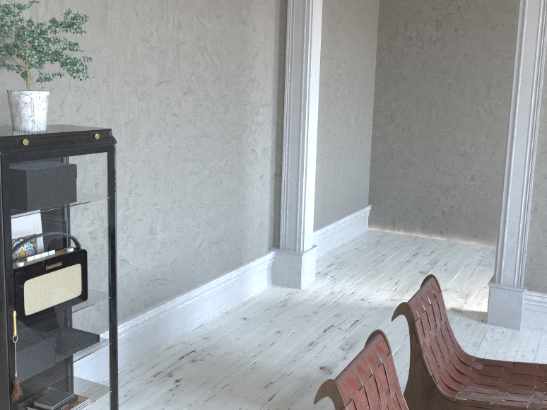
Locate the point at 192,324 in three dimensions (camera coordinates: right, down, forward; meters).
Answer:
(-0.54, 0.80, 4.32)

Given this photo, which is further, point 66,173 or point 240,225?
point 240,225

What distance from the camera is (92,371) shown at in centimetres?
264

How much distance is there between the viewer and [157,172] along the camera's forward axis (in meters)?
3.83

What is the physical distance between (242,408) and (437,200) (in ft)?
14.0

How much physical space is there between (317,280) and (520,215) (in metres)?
1.85

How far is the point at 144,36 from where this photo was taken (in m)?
3.57

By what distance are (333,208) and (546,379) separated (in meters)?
3.64

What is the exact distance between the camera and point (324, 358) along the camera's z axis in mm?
3905

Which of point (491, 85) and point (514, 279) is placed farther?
point (491, 85)

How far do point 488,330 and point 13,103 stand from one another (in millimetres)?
3436

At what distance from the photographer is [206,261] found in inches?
174

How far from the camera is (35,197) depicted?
2.26 metres

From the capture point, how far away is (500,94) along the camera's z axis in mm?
6417

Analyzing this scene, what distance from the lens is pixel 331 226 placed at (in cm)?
628

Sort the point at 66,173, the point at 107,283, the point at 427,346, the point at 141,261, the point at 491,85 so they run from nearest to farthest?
the point at 66,173 → the point at 107,283 → the point at 427,346 → the point at 141,261 → the point at 491,85

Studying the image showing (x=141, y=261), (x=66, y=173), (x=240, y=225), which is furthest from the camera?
(x=240, y=225)

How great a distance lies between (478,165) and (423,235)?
1022 millimetres

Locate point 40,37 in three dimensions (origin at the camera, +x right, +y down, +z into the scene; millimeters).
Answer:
(-793, -572, 2187)

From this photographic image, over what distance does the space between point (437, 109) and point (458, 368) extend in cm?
425

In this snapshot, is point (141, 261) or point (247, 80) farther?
point (247, 80)

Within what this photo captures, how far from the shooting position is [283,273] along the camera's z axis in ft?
17.2

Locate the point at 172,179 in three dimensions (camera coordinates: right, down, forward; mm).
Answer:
(-630, -162, 3963)
